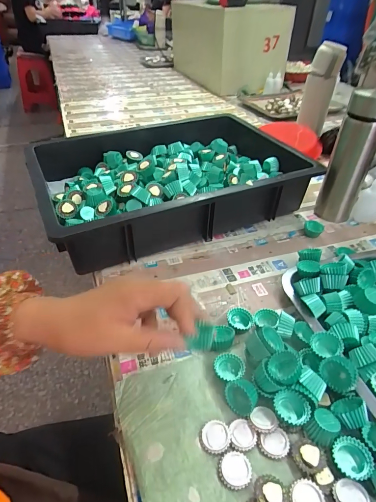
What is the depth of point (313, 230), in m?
0.525
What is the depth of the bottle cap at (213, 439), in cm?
29.4
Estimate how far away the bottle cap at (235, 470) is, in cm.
27.5
